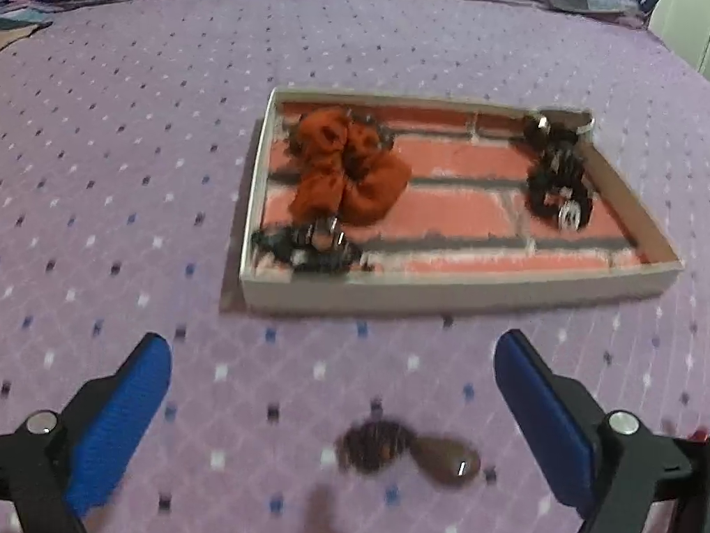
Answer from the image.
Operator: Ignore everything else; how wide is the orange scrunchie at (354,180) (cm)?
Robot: 7.9
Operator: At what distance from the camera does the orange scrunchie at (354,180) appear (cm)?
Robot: 31.5
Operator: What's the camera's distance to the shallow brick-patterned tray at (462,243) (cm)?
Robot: 30.5
